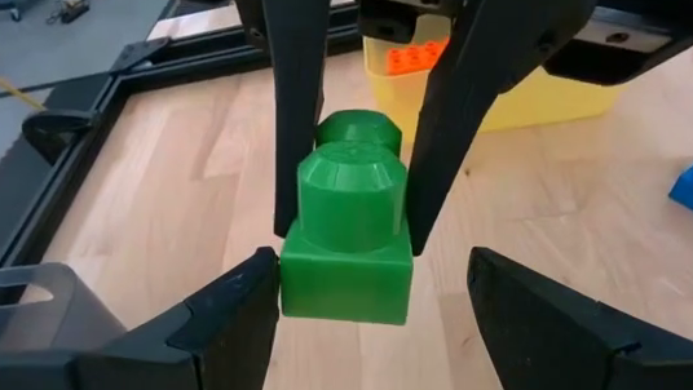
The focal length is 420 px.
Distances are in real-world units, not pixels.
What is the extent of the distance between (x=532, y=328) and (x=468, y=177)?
224mm

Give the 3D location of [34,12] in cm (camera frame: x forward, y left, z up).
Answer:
(336.7, 257.3, 150.7)

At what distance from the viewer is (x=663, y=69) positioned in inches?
12.94

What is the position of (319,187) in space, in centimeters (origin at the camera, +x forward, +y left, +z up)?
(9.1, 0.6, 0.2)

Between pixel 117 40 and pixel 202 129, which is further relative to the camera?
pixel 117 40

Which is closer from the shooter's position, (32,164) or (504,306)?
(504,306)

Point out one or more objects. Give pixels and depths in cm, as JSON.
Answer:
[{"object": "green block", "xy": [345, 231], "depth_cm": 9.3}]

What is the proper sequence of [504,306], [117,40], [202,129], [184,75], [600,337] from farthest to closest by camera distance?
[117,40], [184,75], [202,129], [504,306], [600,337]

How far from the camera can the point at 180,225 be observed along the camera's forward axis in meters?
0.315

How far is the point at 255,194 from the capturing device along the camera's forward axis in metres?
0.322

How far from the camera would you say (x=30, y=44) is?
294.5cm

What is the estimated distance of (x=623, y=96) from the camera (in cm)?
31.7

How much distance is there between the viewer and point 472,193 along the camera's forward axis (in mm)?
284

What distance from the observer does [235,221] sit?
30.8 cm

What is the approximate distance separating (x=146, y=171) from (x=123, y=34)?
2.878 meters

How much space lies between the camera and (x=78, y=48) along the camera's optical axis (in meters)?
2.728

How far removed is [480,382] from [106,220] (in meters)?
0.300

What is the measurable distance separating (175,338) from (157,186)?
0.321 metres
